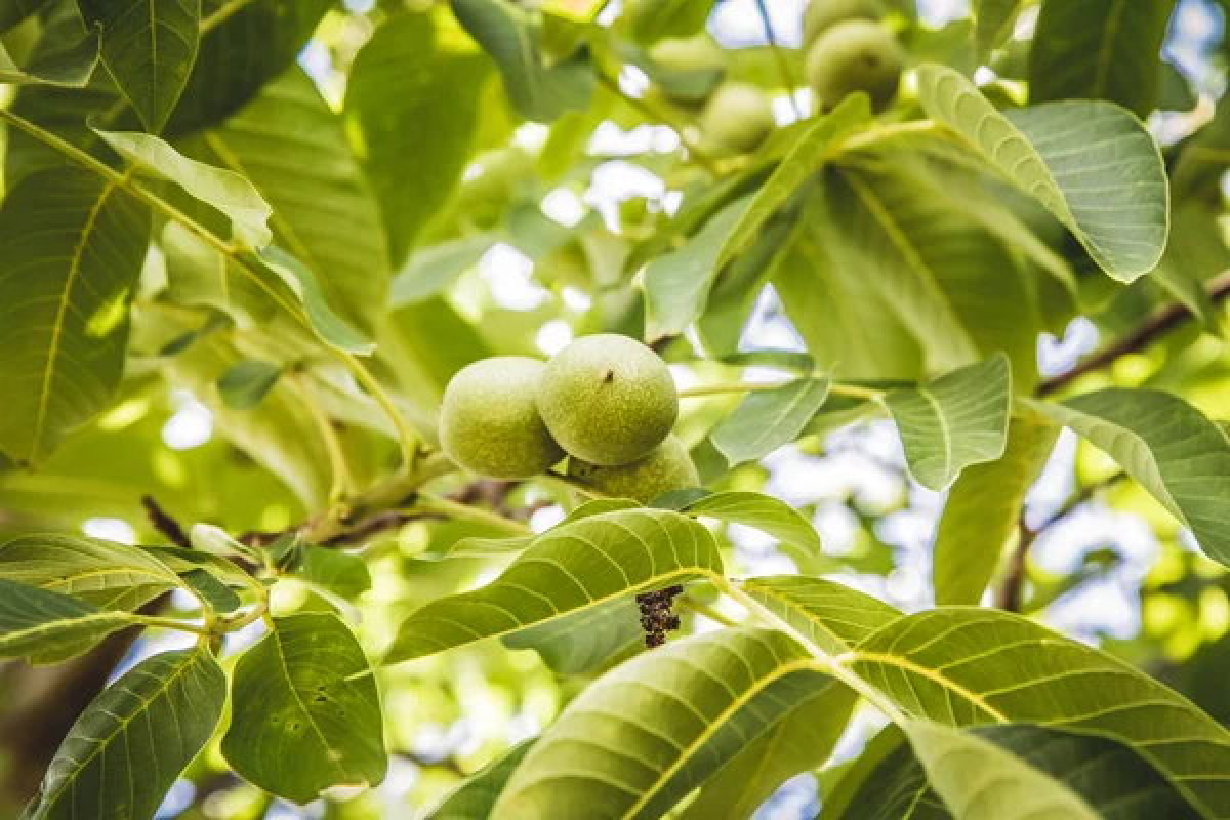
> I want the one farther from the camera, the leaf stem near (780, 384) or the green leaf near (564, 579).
leaf stem
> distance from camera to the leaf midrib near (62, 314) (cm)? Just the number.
57.4
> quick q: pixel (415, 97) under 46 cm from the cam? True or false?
false
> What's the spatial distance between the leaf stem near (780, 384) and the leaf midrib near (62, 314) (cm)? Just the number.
23.9
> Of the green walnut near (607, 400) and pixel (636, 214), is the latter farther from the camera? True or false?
true
